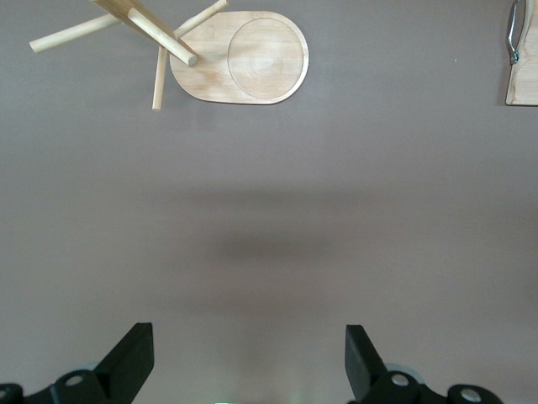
1. How far into the scene is the rack @ (244, 59), counting from the camera? Give it in centimeters. Number only.
49.8
2. How far apart sideways are the gripper tips and the rack @ (244, 59), and in what direction? Give it in centimeters. Number only. Count right as positive.
-3.2
